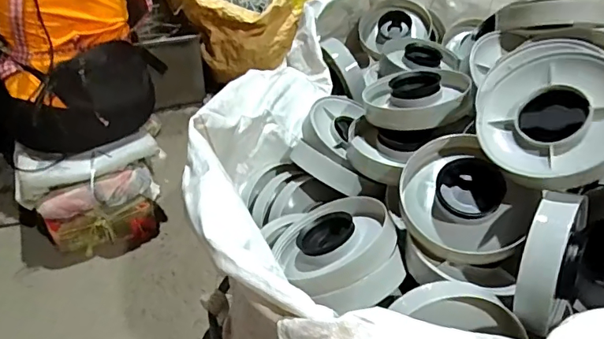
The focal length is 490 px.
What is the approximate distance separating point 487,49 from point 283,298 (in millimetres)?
541

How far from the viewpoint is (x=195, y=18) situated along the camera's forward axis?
177.6cm

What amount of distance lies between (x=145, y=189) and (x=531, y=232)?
3.226 ft

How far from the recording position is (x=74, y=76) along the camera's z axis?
3.939 feet

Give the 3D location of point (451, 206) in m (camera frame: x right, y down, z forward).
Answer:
(0.172, 0.042, 0.564)

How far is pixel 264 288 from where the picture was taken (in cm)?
46.1

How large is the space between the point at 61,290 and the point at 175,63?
0.937 meters

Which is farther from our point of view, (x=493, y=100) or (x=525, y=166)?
(x=493, y=100)

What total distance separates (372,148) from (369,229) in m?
0.155

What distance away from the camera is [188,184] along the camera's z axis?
594 mm

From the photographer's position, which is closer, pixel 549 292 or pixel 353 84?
pixel 549 292

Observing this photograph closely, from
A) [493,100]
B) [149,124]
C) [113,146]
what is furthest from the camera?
[149,124]

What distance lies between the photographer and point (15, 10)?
3.670 feet

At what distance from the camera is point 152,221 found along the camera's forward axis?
1.371 meters

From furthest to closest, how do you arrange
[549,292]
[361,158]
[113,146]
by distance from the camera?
1. [113,146]
2. [361,158]
3. [549,292]

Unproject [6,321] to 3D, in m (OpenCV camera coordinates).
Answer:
(-0.712, 0.366, 1.184)

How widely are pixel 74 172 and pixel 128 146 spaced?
151 mm

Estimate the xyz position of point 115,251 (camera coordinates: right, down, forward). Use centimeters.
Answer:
(-51.2, 22.6, 134.8)

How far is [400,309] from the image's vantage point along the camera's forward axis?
1.632ft

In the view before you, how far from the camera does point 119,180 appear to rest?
126.0cm

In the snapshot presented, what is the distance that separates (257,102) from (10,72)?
745mm

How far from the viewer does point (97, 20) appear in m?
1.240

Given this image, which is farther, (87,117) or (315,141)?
(87,117)
